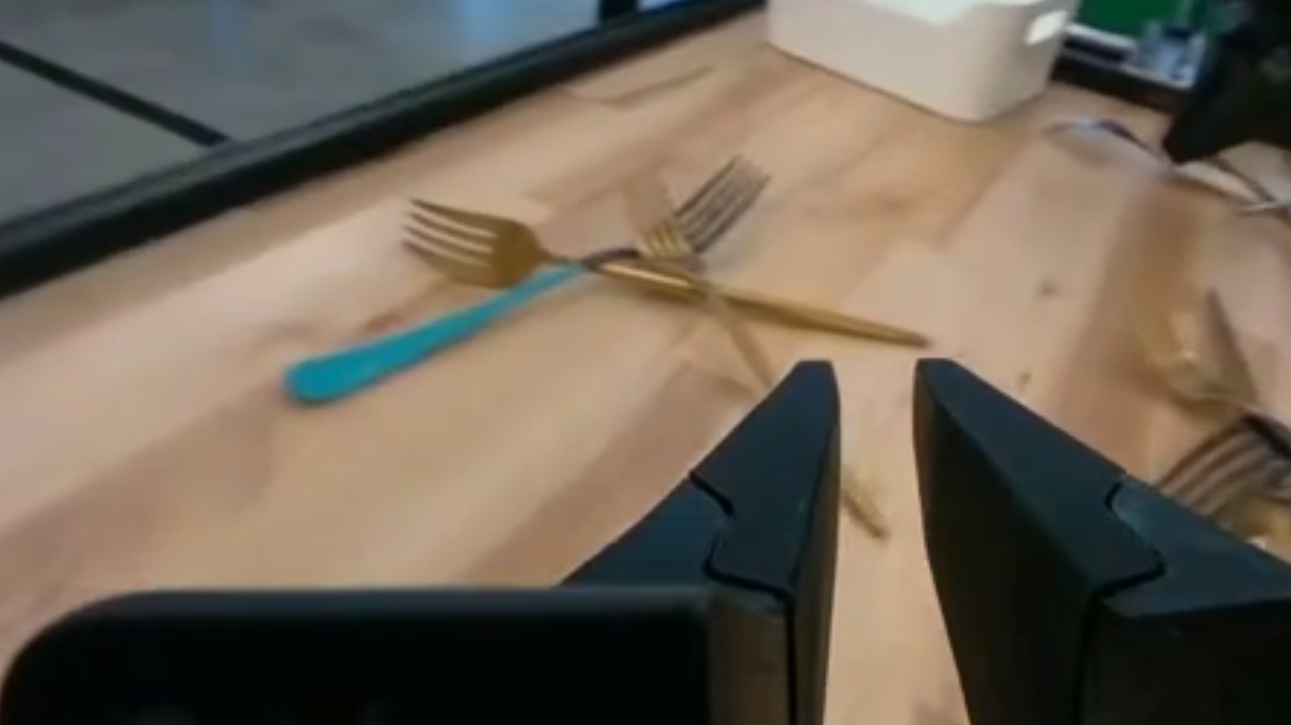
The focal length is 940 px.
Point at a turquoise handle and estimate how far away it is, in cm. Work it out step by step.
Pixel: (339, 374)
Endpoints: (288, 392), (529, 302)
Size in pixels = √((529 − 288)² + (392 − 302)²) = 257 px
True size ≈ 9.0 cm
Depth = focal length × true size / size in pixels = 940 × 9.0 / 257 = 32.9 cm
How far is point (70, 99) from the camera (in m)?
2.171
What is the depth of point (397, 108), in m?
0.458
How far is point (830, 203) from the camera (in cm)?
47.5
